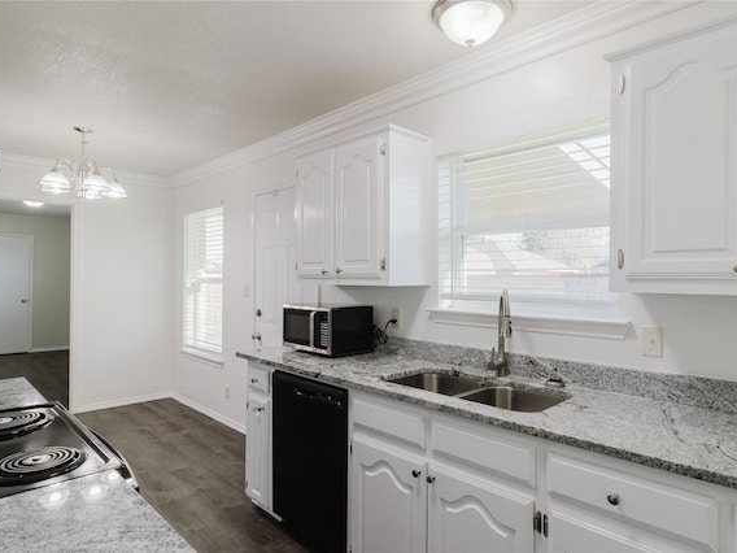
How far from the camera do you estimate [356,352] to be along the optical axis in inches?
107

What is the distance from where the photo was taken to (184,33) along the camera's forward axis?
7.13 feet

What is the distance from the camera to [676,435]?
4.52 feet

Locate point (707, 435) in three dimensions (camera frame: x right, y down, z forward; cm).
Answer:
(101, 47, 137)

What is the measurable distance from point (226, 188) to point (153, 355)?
217 centimetres

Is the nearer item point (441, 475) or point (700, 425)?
point (700, 425)

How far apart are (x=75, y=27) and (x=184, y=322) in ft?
11.6

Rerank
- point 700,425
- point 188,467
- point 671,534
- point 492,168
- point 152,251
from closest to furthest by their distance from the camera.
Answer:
1. point 671,534
2. point 700,425
3. point 492,168
4. point 188,467
5. point 152,251

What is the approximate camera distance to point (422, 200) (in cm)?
263

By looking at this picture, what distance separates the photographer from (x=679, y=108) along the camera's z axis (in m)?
1.49

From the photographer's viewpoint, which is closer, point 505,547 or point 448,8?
point 505,547

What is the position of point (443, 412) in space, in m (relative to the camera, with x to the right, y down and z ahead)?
(0.28, 0.51, 1.75)

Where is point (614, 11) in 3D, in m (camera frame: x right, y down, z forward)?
(1.01, -1.09, 1.90)

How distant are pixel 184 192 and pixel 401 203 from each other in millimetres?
3538

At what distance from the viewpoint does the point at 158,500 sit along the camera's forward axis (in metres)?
2.94

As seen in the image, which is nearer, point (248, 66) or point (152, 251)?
point (248, 66)

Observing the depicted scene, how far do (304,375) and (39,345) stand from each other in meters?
8.56

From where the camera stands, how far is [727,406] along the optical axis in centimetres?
161

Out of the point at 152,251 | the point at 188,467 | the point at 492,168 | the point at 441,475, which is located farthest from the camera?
the point at 152,251

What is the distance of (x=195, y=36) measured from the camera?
2207 millimetres

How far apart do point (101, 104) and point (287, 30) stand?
1.64 metres

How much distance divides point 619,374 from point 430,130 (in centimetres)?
160

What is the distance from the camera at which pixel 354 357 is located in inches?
104
